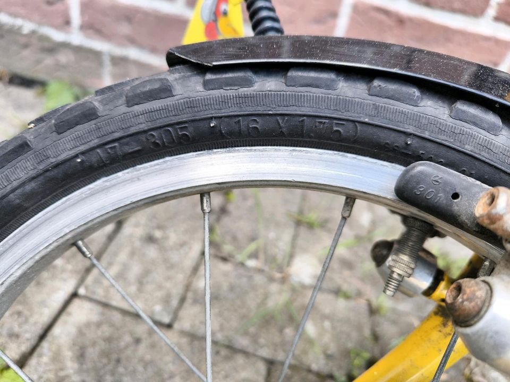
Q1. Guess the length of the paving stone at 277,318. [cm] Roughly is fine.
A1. 19 cm, roughly.

